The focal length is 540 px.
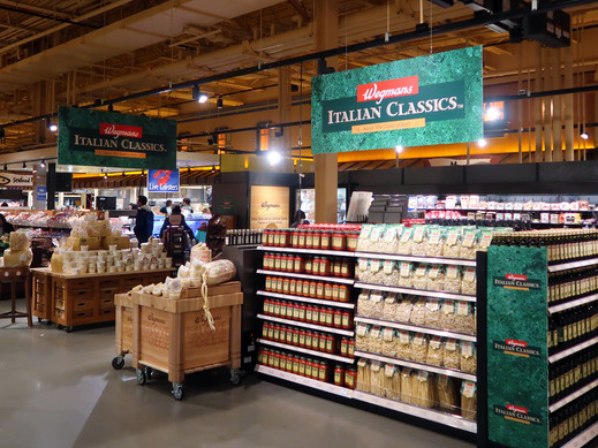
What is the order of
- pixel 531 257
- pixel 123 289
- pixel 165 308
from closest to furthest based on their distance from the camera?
pixel 531 257 → pixel 165 308 → pixel 123 289

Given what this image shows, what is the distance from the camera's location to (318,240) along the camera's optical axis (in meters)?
5.41

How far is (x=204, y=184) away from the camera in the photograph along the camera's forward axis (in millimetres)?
18021

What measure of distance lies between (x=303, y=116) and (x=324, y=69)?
34.0 feet

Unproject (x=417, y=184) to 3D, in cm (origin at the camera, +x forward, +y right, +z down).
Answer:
(1214, 267, -88)

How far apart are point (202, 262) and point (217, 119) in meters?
16.8

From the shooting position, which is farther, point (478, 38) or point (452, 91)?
point (478, 38)

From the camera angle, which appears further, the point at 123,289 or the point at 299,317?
the point at 123,289

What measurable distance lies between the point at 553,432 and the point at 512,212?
7.84 metres

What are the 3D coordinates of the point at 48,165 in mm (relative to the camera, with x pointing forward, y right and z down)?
(16328, -7512, -1761)

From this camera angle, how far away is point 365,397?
4.86m

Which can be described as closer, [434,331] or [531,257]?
[531,257]

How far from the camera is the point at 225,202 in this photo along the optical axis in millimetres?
12611

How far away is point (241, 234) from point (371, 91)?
220 centimetres

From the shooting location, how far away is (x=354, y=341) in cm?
505

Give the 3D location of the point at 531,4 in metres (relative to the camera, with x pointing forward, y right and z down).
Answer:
(5.33, 2.29, -2.16)

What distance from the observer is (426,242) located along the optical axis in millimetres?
4630

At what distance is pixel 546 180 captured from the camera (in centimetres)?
1011

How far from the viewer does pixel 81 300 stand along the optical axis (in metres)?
8.09

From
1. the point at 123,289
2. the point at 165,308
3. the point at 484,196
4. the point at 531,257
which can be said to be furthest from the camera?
the point at 484,196

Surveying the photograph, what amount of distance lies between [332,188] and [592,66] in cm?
860

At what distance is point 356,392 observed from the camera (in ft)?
16.3

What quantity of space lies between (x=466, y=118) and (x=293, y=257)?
2.20 m
